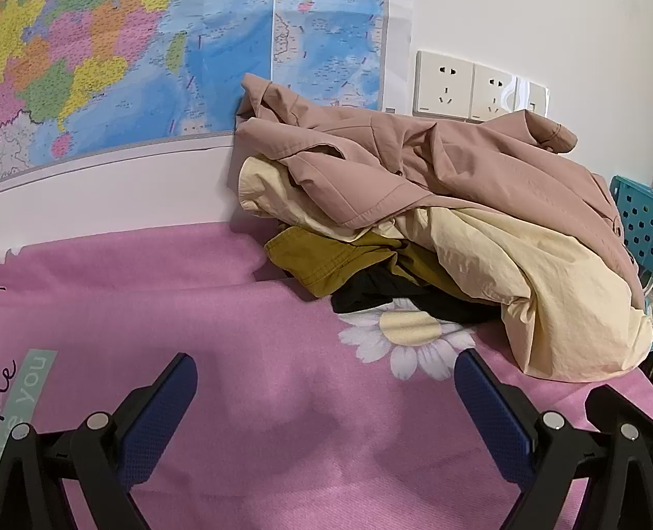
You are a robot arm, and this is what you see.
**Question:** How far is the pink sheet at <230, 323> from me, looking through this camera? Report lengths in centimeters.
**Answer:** 30.2 centimeters.

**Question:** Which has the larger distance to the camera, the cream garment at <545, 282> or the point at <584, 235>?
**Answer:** The point at <584, 235>.

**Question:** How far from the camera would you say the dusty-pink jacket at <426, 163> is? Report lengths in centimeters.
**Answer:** 31.2 centimeters.

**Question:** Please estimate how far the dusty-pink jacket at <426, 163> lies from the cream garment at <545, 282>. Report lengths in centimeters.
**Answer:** 17.2 centimeters.

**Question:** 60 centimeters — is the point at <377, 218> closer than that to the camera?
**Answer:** Yes.

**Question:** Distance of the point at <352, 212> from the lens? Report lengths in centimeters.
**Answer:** 26.3 centimeters.

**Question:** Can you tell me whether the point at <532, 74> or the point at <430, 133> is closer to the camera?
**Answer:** The point at <430, 133>.

